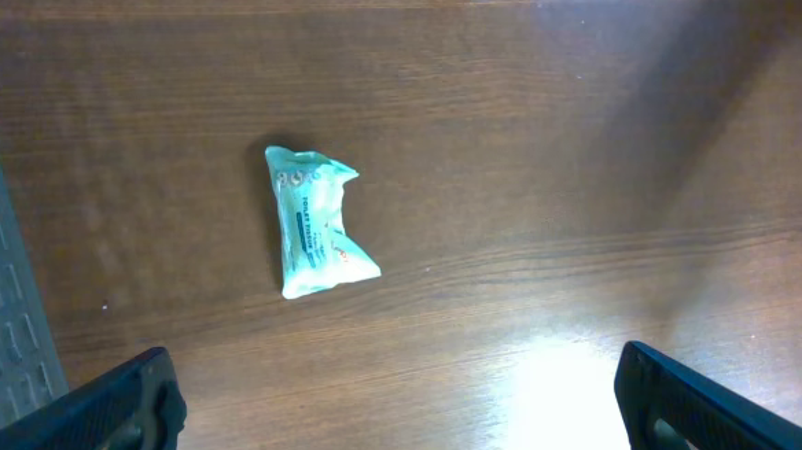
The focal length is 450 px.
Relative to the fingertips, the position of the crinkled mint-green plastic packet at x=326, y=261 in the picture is higher.
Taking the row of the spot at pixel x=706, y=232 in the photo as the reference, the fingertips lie below it.
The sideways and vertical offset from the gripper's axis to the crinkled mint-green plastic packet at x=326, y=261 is 5.8 centimetres left and 11.9 centimetres down.
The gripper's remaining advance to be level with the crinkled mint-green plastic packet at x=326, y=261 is 23.1 centimetres.
